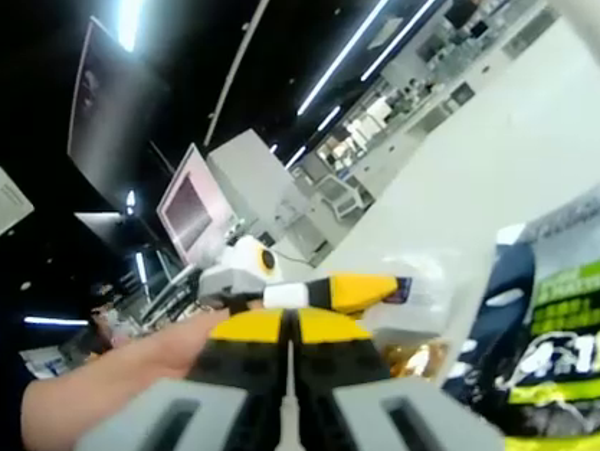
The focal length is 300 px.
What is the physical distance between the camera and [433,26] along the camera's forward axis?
158.19 inches

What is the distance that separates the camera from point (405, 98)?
4.59m

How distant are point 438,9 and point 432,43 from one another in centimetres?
67.8

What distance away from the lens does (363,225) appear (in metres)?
0.67

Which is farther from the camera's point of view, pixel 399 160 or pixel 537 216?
pixel 399 160

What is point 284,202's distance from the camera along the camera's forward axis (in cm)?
451.2

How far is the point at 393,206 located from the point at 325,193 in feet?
10.15

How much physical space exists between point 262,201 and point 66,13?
147.34 inches

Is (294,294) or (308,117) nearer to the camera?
(294,294)

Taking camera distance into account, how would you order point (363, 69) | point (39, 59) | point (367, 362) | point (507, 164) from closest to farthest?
point (367, 362)
point (507, 164)
point (39, 59)
point (363, 69)

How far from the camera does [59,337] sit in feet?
13.05

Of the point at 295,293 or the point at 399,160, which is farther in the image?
the point at 399,160

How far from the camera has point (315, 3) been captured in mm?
2978

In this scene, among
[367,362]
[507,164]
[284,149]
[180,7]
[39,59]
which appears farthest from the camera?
[284,149]

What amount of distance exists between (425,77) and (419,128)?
2.55 metres

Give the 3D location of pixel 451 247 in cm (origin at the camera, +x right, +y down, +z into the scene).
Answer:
(14.8, 2.6, 27.2)

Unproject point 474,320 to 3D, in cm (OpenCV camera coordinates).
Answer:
(10.7, 6.3, 15.9)

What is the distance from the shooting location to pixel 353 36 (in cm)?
412.2

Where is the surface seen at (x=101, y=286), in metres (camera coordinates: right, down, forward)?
(-3.465, 1.214, 4.478)

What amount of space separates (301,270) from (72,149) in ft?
5.29

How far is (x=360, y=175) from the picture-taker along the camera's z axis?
3.03 meters

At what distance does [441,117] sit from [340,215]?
1666 millimetres

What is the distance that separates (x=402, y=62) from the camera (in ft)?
14.80
